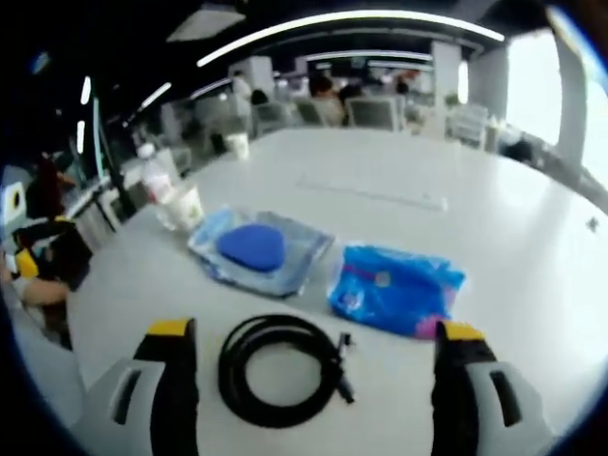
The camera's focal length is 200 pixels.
- If I drew a straight line from the blue bag @ (395, 288) to point (467, 283), how long would it be? Use cm. Tell me briefly.
- Roughly 10.5 cm.
- depth from camera for the blue bag @ (395, 288)
Use cm. Answer in a sentence.
- The depth is 18.2 cm.
- What's the z-distance of point (403, 102) from the camera? Use cm. Tell me briefly.
- Somewhere near 204.3 cm.
- How far away from the viewer does point (340, 71) sit? Use cm. Tell me briefly.
- 242.4 cm.
- Along the viewing direction, how far away is point (467, 283)? Use cm. Tell me briefly.
- Looks like 18.2 cm.
- Looking at this photo, what's the depth of point (365, 190)? Use cm. Tell me briefly.
- Roughly 37.4 cm.
- How far does point (403, 102) sit from point (365, 190)? Use cm. Answer in a sentence.
- I get 253.8 cm.
